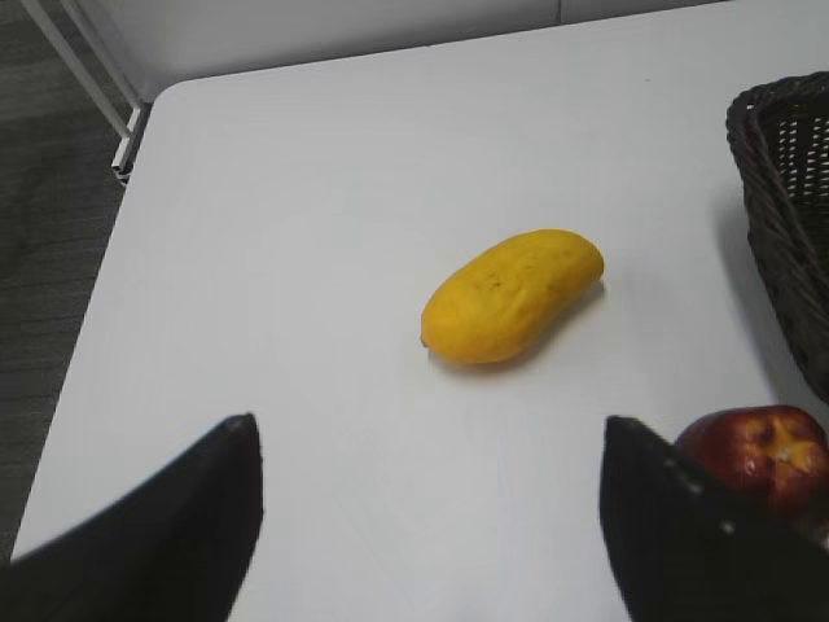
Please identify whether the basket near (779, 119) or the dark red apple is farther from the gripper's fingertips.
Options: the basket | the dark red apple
the basket

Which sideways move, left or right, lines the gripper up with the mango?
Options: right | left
right

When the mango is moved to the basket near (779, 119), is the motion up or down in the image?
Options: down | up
up

